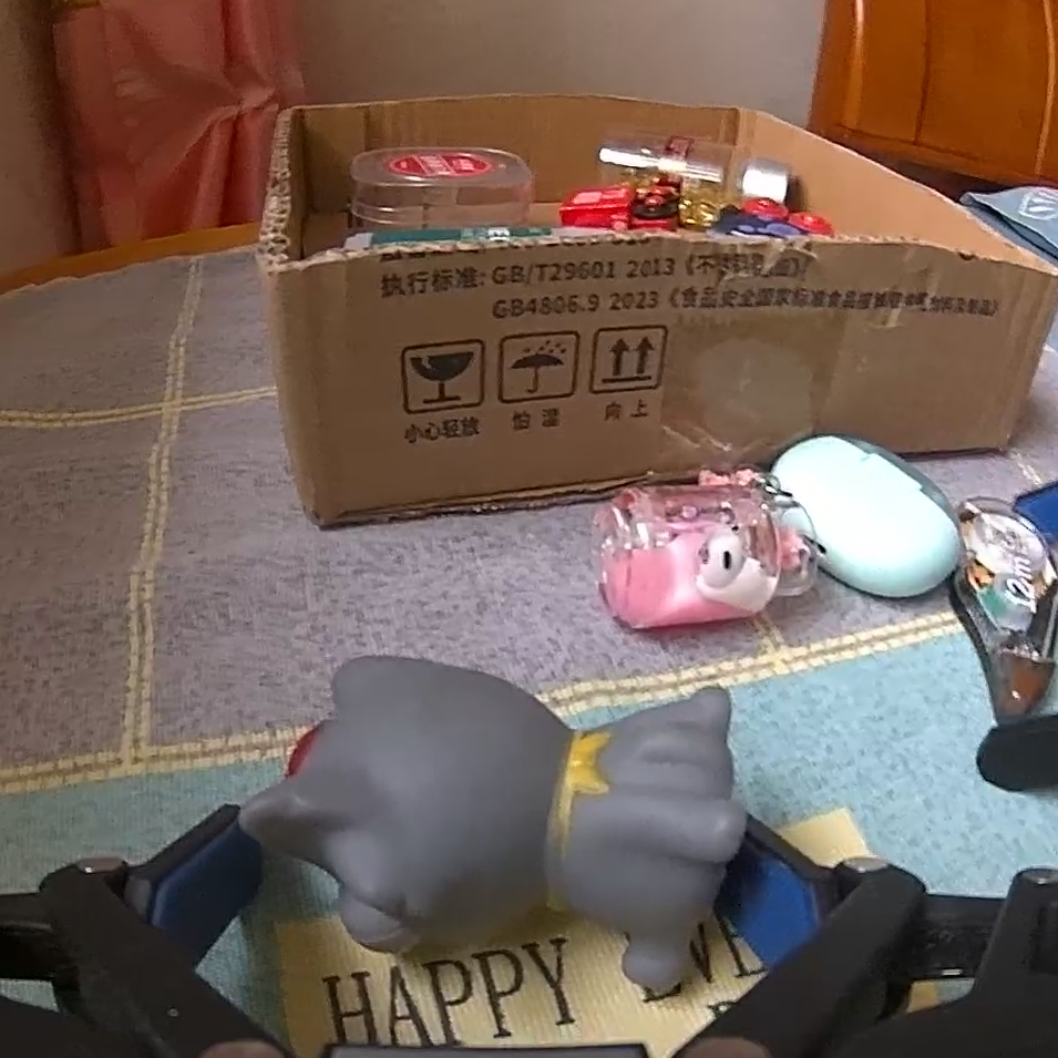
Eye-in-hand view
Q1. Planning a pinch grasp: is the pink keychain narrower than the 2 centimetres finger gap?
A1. no

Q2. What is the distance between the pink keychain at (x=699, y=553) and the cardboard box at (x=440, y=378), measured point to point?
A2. I'd say 7.5 centimetres.

